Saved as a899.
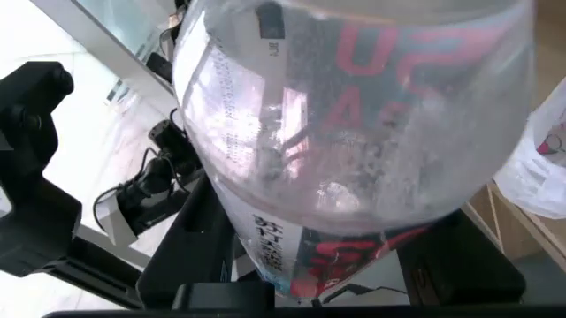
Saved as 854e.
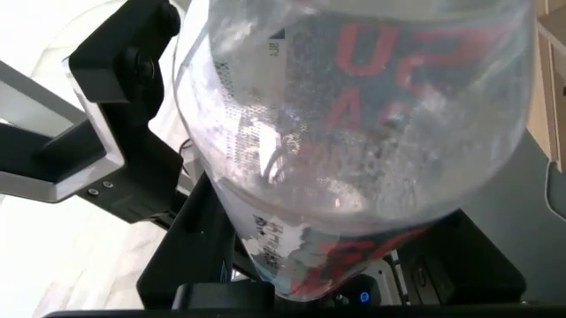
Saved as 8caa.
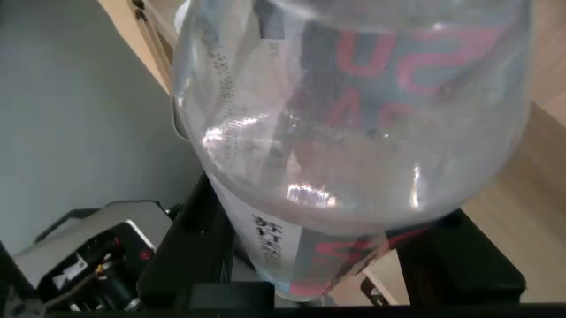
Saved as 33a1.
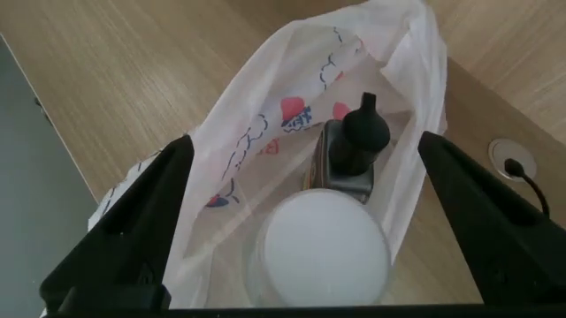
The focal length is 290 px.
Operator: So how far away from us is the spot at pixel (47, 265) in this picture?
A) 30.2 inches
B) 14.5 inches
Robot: A
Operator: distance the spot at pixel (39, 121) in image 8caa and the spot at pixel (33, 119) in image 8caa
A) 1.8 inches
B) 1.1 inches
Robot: B
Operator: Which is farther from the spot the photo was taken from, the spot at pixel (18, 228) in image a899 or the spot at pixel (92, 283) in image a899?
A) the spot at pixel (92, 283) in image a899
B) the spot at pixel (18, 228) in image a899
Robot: A
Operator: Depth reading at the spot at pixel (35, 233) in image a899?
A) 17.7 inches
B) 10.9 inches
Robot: B
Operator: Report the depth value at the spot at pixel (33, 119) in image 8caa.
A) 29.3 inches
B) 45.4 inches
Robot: B
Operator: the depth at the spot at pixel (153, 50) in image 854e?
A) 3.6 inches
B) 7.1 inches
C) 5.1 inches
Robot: B
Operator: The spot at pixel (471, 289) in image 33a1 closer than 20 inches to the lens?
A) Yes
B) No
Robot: A
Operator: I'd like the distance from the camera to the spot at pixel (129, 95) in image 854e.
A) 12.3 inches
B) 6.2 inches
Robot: B
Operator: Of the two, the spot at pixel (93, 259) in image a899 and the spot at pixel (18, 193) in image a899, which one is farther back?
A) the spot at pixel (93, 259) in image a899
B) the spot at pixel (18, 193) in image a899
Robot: A
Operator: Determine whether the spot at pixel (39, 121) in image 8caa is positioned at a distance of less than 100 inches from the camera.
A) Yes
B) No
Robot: A
